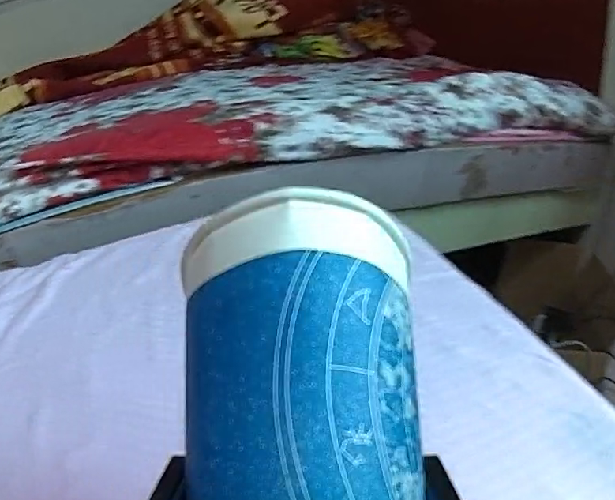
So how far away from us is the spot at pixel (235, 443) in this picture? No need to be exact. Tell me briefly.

About 85 mm from the camera.

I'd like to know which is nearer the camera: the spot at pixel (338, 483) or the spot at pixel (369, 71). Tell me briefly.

Looks like the spot at pixel (338, 483).

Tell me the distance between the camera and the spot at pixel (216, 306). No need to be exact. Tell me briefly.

Around 107 mm.

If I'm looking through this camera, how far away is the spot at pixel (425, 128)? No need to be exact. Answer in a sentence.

Its depth is about 710 mm.

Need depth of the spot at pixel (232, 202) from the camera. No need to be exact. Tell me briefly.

Roughly 613 mm from the viewpoint.

